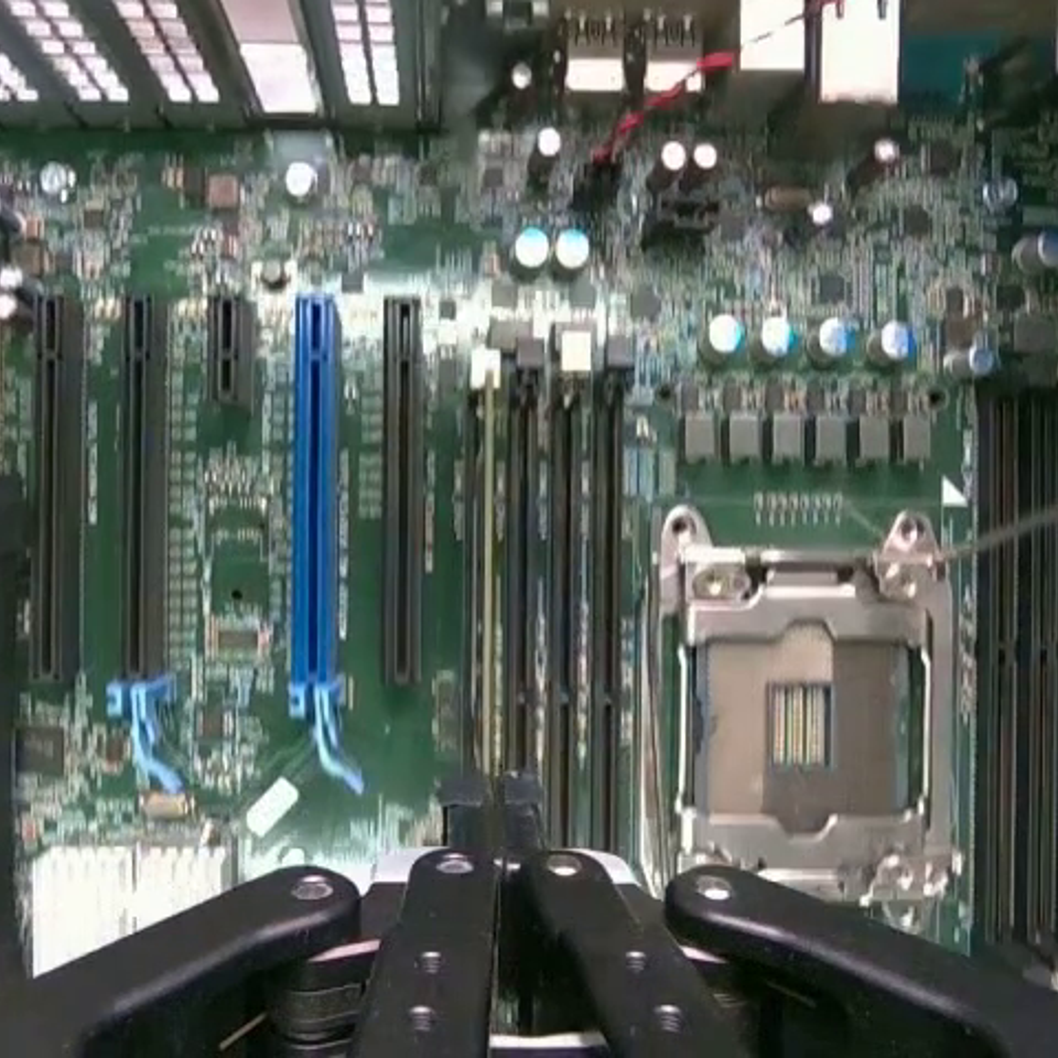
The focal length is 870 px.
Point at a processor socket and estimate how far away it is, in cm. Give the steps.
Location: (814, 748)
Edges: (680, 716), (953, 708)
Apparent size = √((953 − 680)² + (716 − 708)²) = 273 px
Physical size ≈ 6.7 cm
Distance = focal length × physical size ÷ apparent size = 870 × 6.7 ÷ 273 = 21.4 cm
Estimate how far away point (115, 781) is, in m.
0.21
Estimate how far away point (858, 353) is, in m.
0.21
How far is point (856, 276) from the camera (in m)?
0.21
